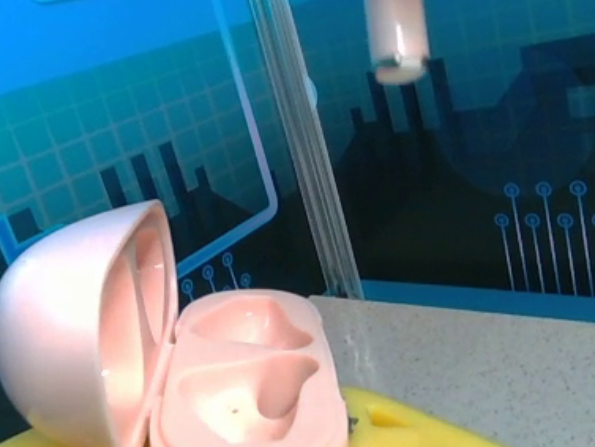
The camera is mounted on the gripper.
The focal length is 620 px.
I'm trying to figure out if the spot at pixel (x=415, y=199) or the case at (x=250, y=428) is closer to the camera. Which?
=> case at (x=250, y=428)
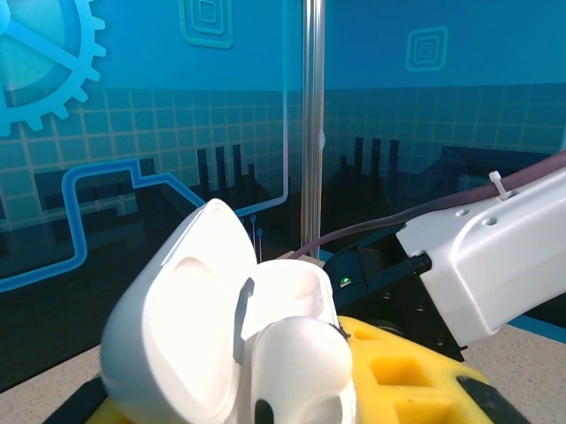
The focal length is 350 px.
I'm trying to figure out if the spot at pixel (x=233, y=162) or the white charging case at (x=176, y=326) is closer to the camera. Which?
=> white charging case at (x=176, y=326)
